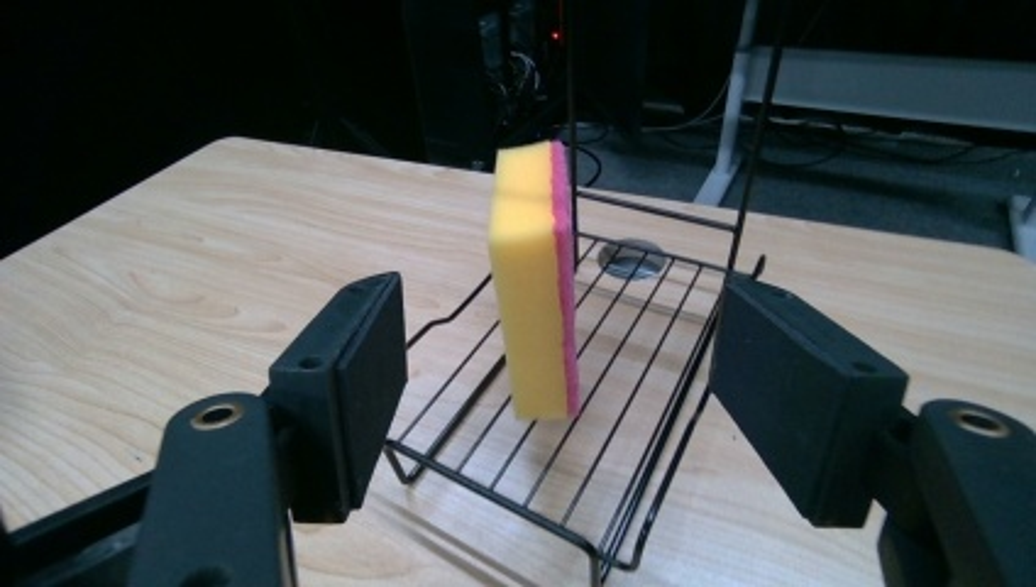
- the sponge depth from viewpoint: 19.6 centimeters
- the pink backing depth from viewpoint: 19.6 centimeters
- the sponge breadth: 2.9 centimeters
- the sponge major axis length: 12.2 centimeters
